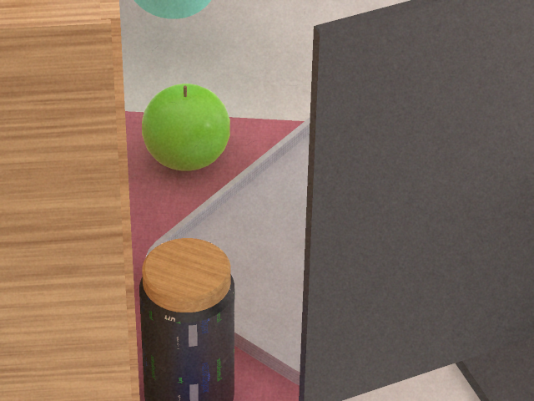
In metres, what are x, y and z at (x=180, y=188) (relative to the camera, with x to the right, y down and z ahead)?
(-0.071, -0.010, 1.524)

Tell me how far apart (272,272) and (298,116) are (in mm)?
193

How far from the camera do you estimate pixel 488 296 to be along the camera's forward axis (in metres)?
1.249

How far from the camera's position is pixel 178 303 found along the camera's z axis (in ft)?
4.091

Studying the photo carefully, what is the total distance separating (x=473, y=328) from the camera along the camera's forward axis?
4.156 feet

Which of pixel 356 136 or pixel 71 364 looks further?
pixel 71 364

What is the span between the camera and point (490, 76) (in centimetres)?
110.6

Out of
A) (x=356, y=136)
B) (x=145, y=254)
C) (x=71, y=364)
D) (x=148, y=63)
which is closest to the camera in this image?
(x=356, y=136)

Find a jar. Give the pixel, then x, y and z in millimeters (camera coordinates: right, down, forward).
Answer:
(188, 322), at (-54, 83, 1256)

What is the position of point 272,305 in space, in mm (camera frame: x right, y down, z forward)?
(4, 81, 1425)

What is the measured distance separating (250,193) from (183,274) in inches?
10.45

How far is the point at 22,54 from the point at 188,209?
19.51 inches

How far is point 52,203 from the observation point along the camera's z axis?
1.103 m

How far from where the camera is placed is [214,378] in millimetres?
1305

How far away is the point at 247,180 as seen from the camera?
4.986ft

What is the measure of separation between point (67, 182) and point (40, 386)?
18.3 cm

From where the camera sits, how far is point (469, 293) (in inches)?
48.76

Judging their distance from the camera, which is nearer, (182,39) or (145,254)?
(145,254)
